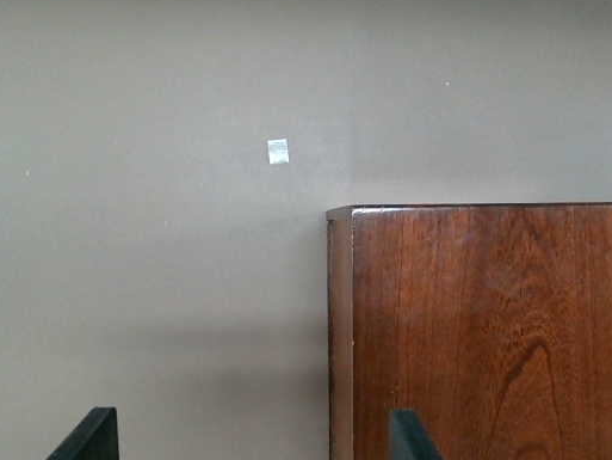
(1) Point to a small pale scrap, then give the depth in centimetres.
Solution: (x=279, y=151), 59 centimetres
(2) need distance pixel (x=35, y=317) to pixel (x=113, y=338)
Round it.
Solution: 10 centimetres
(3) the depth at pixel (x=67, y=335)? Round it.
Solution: 57 centimetres
